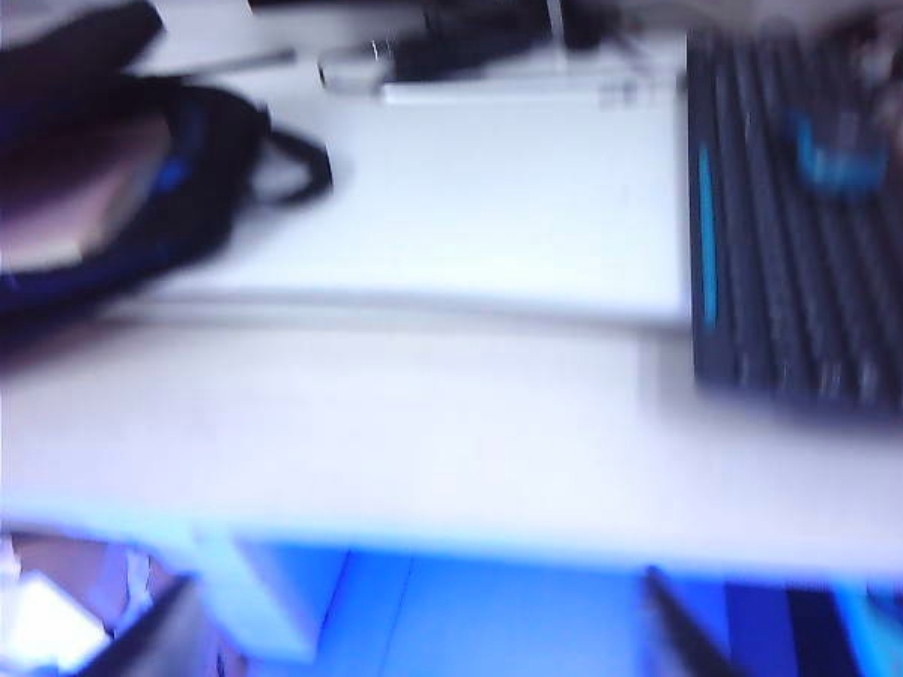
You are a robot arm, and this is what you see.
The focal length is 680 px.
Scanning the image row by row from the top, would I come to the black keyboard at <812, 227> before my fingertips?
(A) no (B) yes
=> B
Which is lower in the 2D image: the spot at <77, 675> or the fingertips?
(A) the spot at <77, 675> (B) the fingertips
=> A
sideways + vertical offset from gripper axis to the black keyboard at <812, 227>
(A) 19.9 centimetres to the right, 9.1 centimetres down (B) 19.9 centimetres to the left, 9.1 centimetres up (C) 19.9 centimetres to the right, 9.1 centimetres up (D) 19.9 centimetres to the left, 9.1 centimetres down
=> A
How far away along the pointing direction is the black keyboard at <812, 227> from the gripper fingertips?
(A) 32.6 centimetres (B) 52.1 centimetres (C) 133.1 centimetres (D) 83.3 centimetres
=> A
